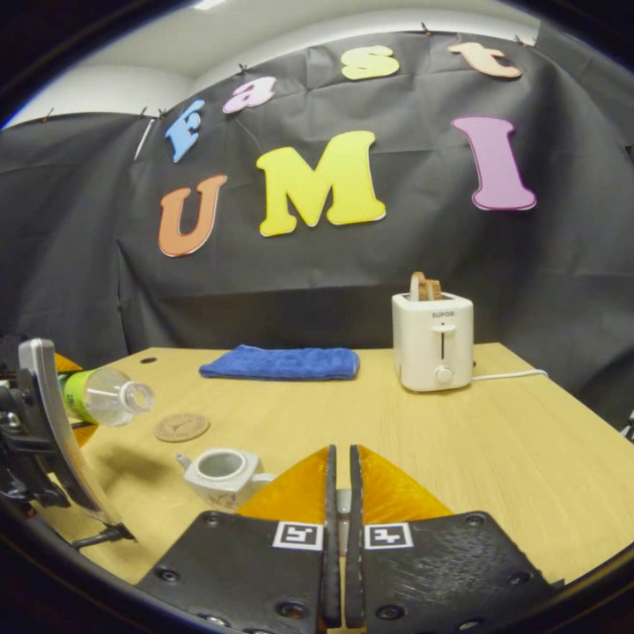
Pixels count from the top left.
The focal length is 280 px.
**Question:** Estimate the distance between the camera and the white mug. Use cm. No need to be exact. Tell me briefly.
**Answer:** I'd estimate 17 centimeters.

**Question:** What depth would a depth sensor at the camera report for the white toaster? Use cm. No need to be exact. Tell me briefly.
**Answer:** Estimated at 42 centimeters.

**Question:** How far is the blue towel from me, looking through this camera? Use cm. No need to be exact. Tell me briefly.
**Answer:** About 61 centimeters from the camera.

